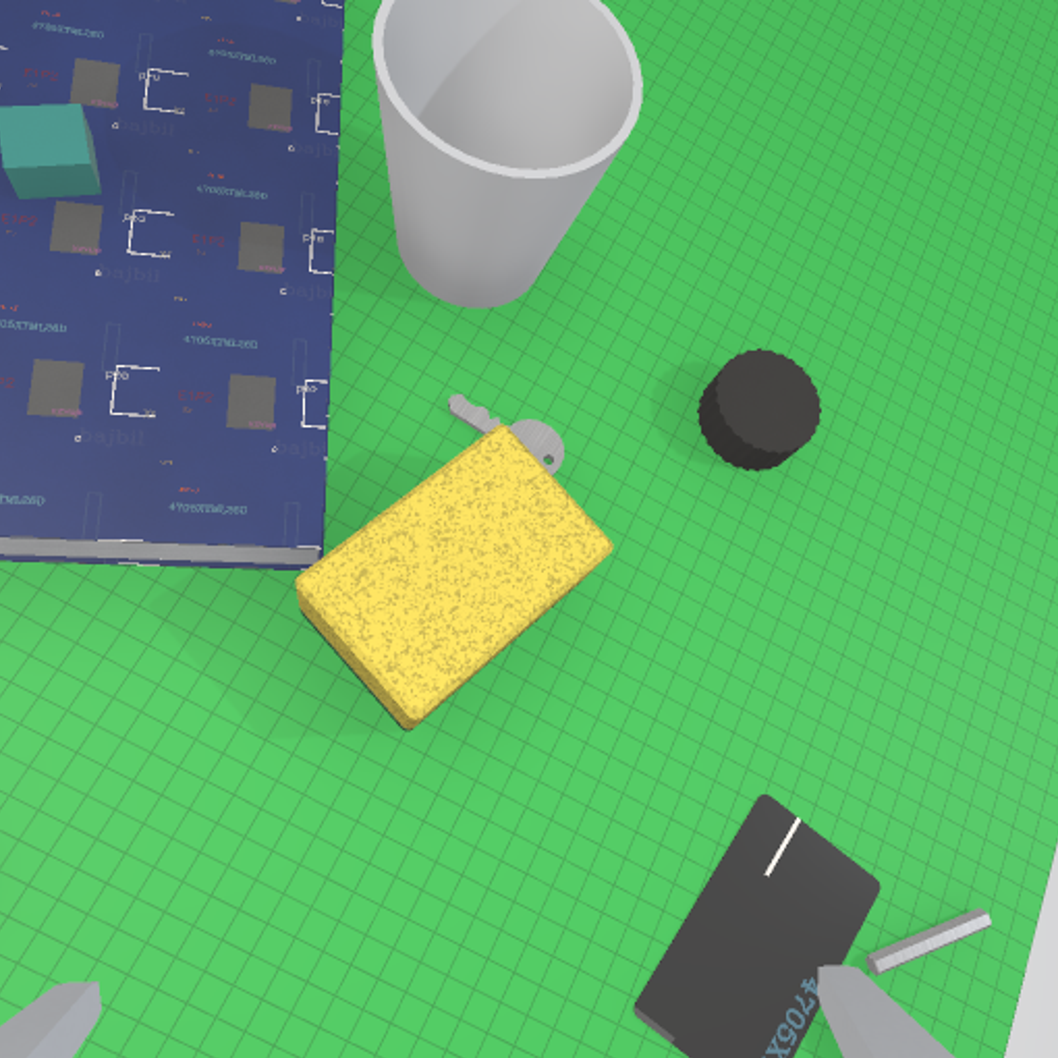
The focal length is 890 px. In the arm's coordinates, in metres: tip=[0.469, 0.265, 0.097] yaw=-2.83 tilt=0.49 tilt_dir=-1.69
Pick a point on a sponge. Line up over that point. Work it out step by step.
Sponge: pixel (451, 575)
Going straight down, the gripper lands at: (382, 885)
Error right in the picture ≈ 0.016 m
Error up in the picture ≈ 0.090 m
Picture right, in the arm's axes = (cos(yaw), sin(yaw)) = (cos(-2.83), sin(-2.83)) = (-0.952, -0.307)
Picture up, in the arm's axes = (-sin(yaw), cos(yaw)) = (0.307, -0.952)
Move = error right × picture right + error up × picture up = 0.016 × (-0.952, -0.307) + 0.090 × (0.307, -0.952) = (0.012, -0.091) m
Goal = tip + move = (0.469, 0.265) + (0.012, -0.091) = (0.481, 0.174) m
Distance to move = √(0.012² + (-0.091)²) = 0.092 m
Lined up before moving (within 0.02 m)? 0.092 ≥ 0.02, so no
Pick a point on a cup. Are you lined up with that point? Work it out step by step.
Cup: pixel (503, 113)
Going straight down, the gripper lands at: (382, 885)
Error right in the picture ≈ 0.034 m
Error up in the picture ≈ 0.265 m
Picture right, in the arm's axes = (cos(yaw), sin(yaw)) = (cos(-2.83), sin(-2.83)) = (-0.952, -0.307)
Picture up, in the arm's axes = (-sin(yaw), cos(yaw)) = (0.307, -0.952)
Move = error right × picture right + error up × picture up = 0.034 × (-0.952, -0.307) + 0.265 × (0.307, -0.952) = (0.049, -0.263) m
Goal = tip + move = (0.469, 0.265) + (0.049, -0.263) = (0.518, 0.002) m
Distance to move = √(0.049² + (-0.263)²) = 0.268 m
Lined up (within 0.02 m)? 0.268 ≥ 0.02, so no
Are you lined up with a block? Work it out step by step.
Block: pixel (48, 150)
Going straight down, the gripper lands at: (382, 885)
Error right in the picture ≈ -0.110 m
Error up in the picture ≈ 0.222 m
Picture right, in the arm's axes = (cos(yaw), sin(yaw)) = (cos(-2.83), sin(-2.83)) = (-0.952, -0.307)
Picture up, in the arm's axes = (-sin(yaw), cos(yaw)) = (0.307, -0.952)
Move = error right × picture right + error up × picture up = -0.110 × (-0.952, -0.307) + 0.222 × (0.307, -0.952) = (0.173, -0.178) m
Goal = tip + move = (0.469, 0.265) + (0.173, -0.178) = (0.642, 0.087) m
Distance to move = √(0.173² + (-0.178)²) = 0.248 m
Lined up (within 0.02 m)? 0.248 ≥ 0.02, so no
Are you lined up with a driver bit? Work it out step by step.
Driver bit: pixel (928, 940)
Going straight down, the gripper lands at: (382, 885)
Error right in the picture ≈ 0.186 m
Error up in the picture ≈ -0.024 m
Picture right, in the arm's axes = (cos(yaw), sin(yaw)) = (cos(-2.83), sin(-2.83)) = (-0.952, -0.307)
Picture up, in the arm's axes = (-sin(yaw), cos(yaw)) = (0.307, -0.952)
Move = error right × picture right + error up × picture up = 0.186 × (-0.952, -0.307) + (-0.024) × (0.307, -0.952) = (-0.184, -0.034) m
Goal = tip + move = (0.469, 0.265) + (-0.184, -0.034) = (0.285, 0.231) m
Distance to move = √((-0.184)² + (-0.034)²) = 0.187 m
Lined up (within 0.02 m)? 0.187 ≥ 0.02, so no
